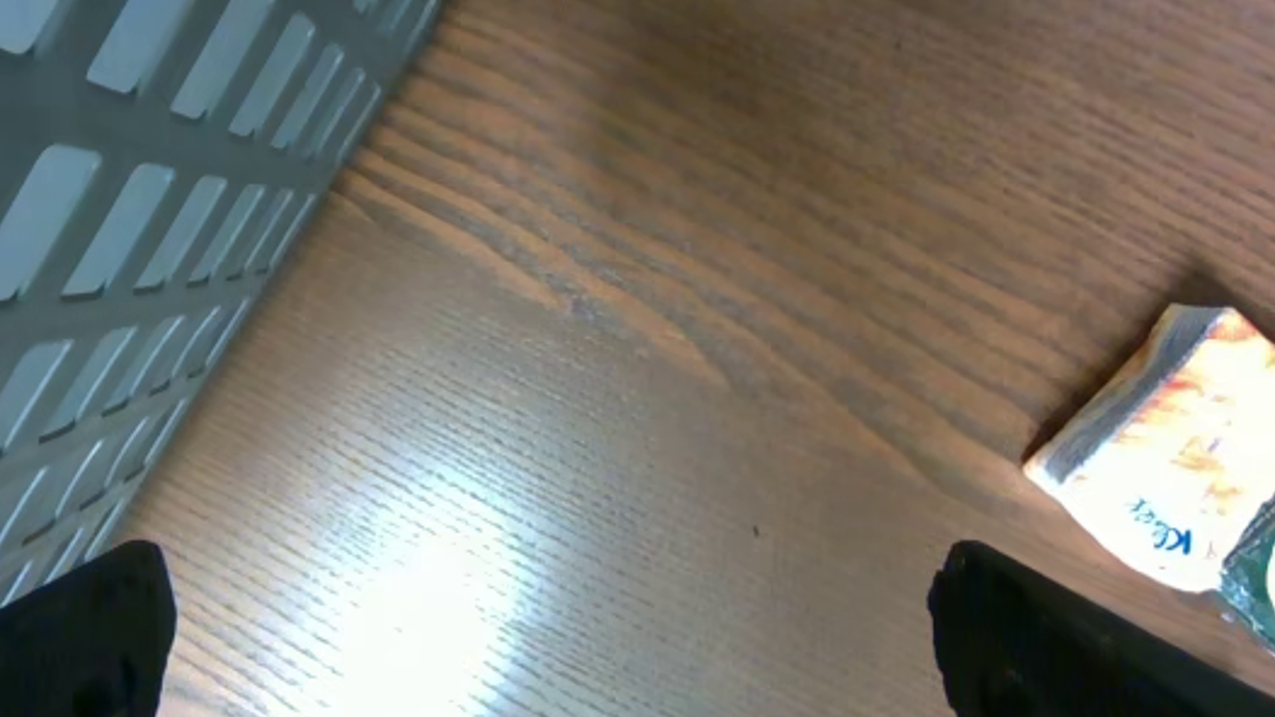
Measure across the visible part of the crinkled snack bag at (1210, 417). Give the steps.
Real size ~ 7.7 cm
Opposite edges: (1105, 546), (1272, 342)
Apparent size = sqrt((1272 - 1105)**2 + (546 - 342)**2) = 264 px
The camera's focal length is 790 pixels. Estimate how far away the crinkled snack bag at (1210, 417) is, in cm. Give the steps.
Distance = focal length * real size / apparent size = 790 * 7.7 / 264 = 23.0 cm
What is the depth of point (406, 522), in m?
0.281
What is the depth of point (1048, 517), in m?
0.263
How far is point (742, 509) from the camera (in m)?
0.271
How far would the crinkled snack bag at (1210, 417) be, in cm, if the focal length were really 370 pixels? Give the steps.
Distance = focal length * real size / apparent size = 370 * 7.7 / 264 = 10.8 cm
